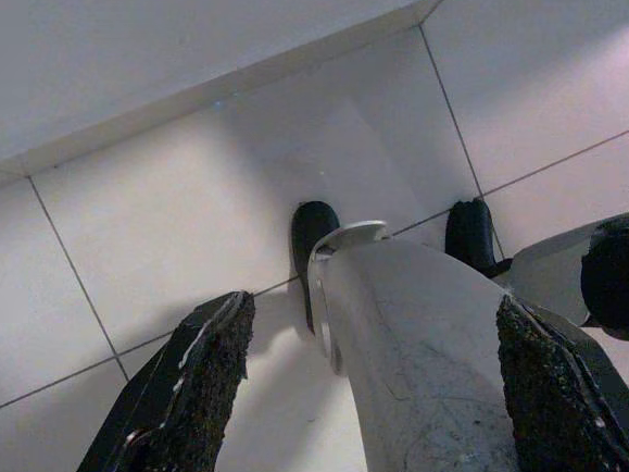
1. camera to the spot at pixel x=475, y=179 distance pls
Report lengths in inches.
25.9 inches
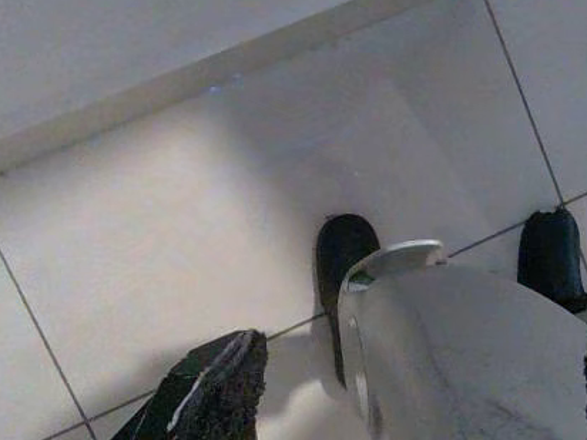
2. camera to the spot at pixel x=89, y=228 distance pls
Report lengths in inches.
23.1 inches
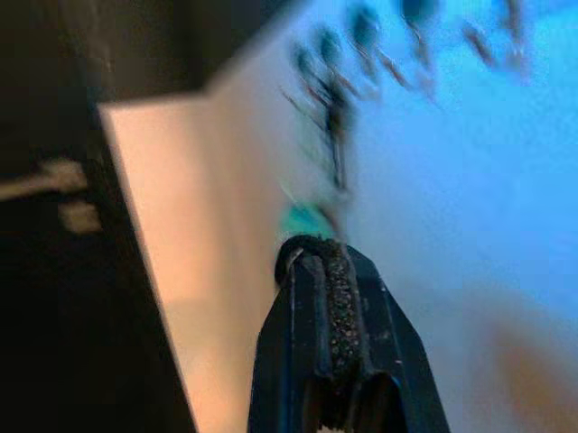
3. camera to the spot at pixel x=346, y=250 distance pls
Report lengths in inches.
3.8 inches
